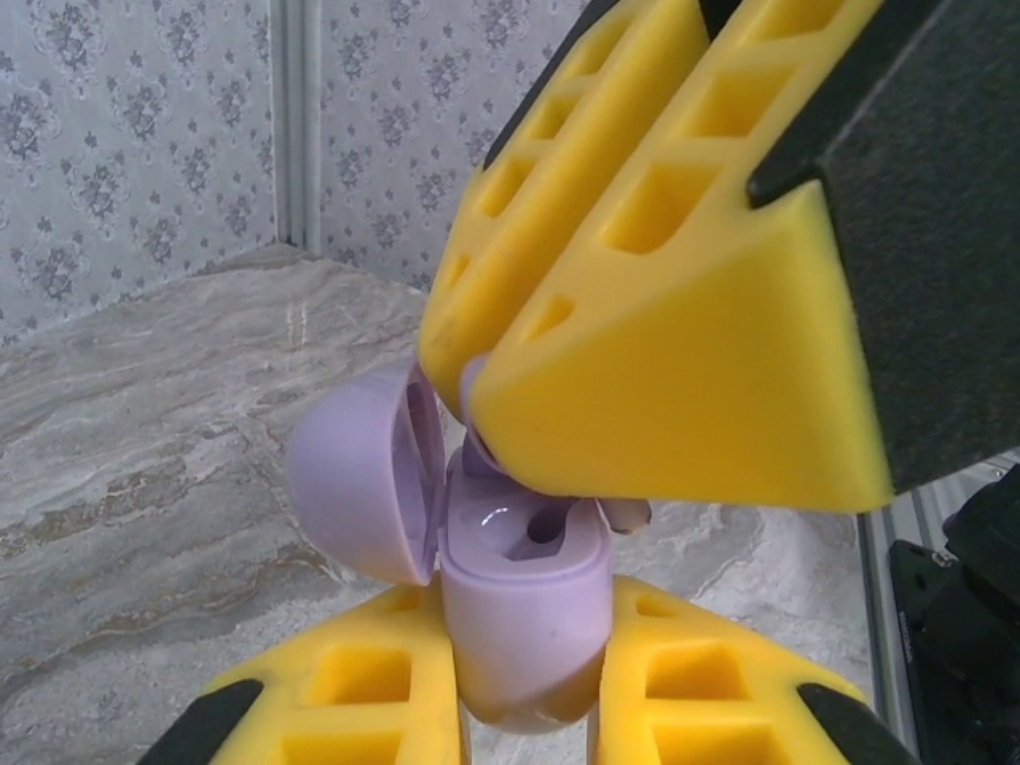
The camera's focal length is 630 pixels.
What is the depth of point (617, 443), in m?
0.06
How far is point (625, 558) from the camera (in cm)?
44.2
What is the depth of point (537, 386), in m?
0.06
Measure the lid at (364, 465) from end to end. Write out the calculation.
Actual size ≈ 2.4 cm
Edges: (364, 373), (364, 572)
Apparent size = 572 - 373 = 199 px
